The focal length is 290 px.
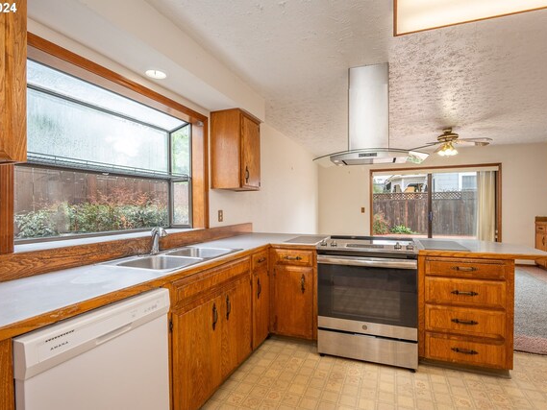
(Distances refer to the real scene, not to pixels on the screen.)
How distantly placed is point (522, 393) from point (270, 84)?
9.45 ft

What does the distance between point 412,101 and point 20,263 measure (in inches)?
133

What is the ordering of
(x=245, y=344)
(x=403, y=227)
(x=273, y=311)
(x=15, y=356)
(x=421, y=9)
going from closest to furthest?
(x=15, y=356), (x=421, y=9), (x=245, y=344), (x=273, y=311), (x=403, y=227)

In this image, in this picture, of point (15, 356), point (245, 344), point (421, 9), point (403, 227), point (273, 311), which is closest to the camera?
point (15, 356)

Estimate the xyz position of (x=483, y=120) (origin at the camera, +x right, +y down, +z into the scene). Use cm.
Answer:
(268, -108, 368)

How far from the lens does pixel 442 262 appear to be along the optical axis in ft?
6.64

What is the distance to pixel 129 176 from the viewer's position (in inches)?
87.5

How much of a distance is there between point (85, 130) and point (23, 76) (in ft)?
2.84

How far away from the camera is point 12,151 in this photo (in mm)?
1081

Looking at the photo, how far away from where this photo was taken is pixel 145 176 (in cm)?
235

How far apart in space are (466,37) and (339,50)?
809 mm

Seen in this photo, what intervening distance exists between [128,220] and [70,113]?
2.61 feet

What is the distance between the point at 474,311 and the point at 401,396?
75 cm

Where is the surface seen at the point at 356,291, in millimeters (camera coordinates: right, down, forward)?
(615, 642, 2164)

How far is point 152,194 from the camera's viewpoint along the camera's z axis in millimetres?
2450

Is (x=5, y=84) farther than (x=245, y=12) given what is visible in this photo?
No

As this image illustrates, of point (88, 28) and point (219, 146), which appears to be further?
point (219, 146)

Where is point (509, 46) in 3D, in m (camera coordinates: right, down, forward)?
(1.61, -1.08, 1.96)

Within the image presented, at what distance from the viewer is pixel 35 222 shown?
1654mm

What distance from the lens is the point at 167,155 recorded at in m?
2.65

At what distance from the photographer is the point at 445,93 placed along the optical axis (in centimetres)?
282

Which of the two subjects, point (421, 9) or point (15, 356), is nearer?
point (15, 356)

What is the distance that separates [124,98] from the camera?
208 centimetres
